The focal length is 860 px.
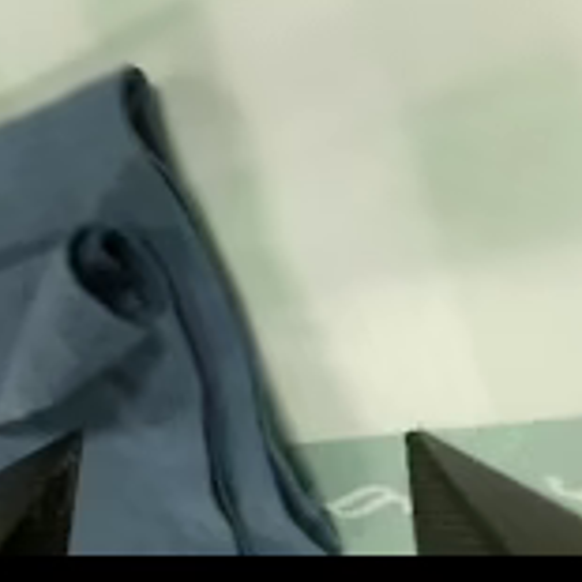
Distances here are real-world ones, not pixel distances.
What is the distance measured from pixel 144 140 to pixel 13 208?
56 mm

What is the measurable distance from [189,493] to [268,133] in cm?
12.9

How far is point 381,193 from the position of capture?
0.215m

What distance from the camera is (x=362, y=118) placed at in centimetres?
20.9

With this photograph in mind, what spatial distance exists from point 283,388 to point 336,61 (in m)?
0.097

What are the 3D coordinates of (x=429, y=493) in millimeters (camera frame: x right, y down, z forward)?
(28, 42, 179)

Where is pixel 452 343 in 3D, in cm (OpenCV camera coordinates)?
(4.1, 1.3, 22.0)

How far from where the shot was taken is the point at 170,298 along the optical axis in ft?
0.844

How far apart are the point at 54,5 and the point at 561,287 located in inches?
6.27

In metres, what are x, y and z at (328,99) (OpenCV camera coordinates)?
(0.009, -0.047, 0.212)

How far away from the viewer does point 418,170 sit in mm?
207

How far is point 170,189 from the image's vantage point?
9.59 inches

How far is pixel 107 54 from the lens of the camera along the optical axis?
0.795 ft

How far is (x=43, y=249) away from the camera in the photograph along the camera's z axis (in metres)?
0.273

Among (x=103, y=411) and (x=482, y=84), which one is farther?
(x=103, y=411)

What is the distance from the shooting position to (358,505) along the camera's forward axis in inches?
10.10

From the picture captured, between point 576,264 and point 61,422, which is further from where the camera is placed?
point 61,422

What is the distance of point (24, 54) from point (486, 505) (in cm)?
19.0

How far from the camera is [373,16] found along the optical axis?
0.198m

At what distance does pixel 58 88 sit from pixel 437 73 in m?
0.120
